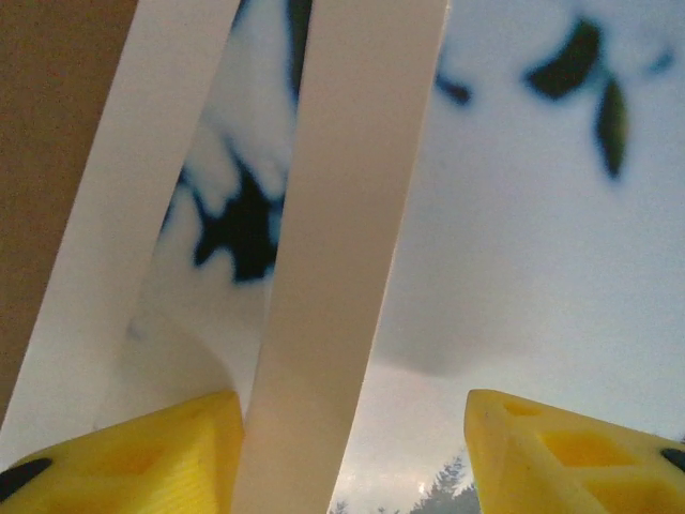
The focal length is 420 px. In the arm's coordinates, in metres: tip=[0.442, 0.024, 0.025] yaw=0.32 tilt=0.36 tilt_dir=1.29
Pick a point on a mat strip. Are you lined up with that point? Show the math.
Mat strip: at (343, 214)
Where the gripper would land: (352, 406)
Error right in the image ≈ -0.001 m
Error up in the image ≈ 0.044 m
Image right, in the arm's axes = (cos(yaw), sin(yaw)) = (cos(0.32), sin(0.32)) = (0.949, 0.315)
Image up, in the arm's axes = (-sin(yaw), cos(yaw)) = (-0.315, 0.949)
Move = error right * image right + error up * image up = -0.001 * (0.949, 0.315) + 0.044 * (-0.315, 0.949) = (-0.015, 0.041) m
Target = tip + move = (0.442, 0.024) + (-0.015, 0.041) = (0.427, 0.065) m
Distance to move = sqrt((-0.015)^2 + 0.041^2) = 0.044 m
Lined up (within 0.02 m)? 0.044 >= 0.02, so no
